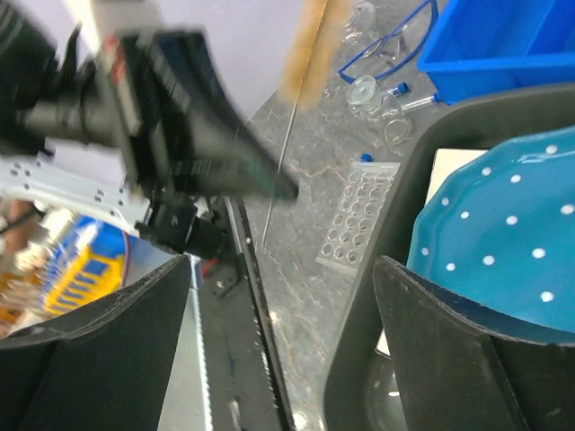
- sideways alignment to the blue bin located at (488, 47) (cm; use signs: + is left): -23.9
- tool tip to the dotted plate located at (494, 240) along axis (cm): 8.3
- TCP to the blue bin located at (488, 47) along tool axis (cm): 32.8
- the dark tray located at (358, 403) camera distance (cm): 33.2
- lateral correction for the dark tray located at (358, 403): right
- required lateral move for the dotted plate located at (494, 240): right
